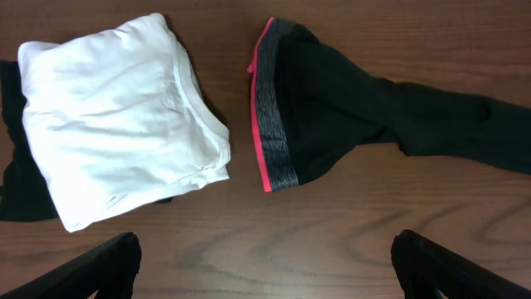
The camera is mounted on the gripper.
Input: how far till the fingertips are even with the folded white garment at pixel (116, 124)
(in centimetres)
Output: approximately 21.1 centimetres
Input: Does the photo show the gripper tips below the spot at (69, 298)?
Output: no
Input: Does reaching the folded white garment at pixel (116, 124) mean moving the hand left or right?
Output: left
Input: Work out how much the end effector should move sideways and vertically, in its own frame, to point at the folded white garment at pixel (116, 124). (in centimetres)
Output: left: 16.8 centimetres, then down: 3.5 centimetres
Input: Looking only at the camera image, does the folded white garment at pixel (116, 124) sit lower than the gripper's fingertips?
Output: no
